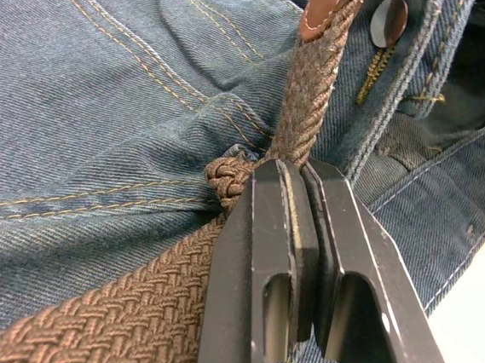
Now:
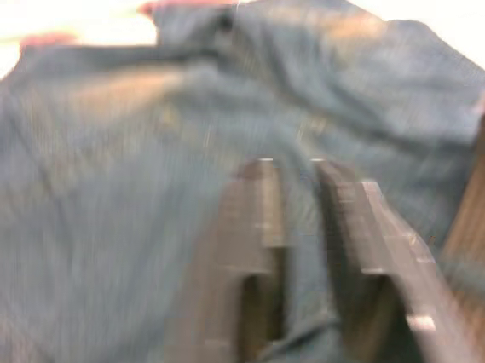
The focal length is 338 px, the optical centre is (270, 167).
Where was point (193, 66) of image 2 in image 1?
out of view
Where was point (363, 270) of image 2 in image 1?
on the gripper
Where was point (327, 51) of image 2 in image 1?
out of view
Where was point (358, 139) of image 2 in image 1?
out of view
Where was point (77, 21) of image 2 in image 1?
out of view
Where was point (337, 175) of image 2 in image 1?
moved
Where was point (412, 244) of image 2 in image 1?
on the gripper
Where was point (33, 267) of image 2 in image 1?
out of view
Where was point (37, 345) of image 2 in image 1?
out of view
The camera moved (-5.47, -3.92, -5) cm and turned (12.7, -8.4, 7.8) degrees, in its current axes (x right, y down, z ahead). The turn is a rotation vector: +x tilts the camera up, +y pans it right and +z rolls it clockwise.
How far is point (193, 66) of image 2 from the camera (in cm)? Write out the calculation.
Match in image 1: out of view, so can't triangulate
Depth by eye ≈ 30.5 cm
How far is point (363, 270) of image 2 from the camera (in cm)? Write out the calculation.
Match in image 1: it moves with the camera, so can't triangulate
Depth by eye ≈ 6.1 cm
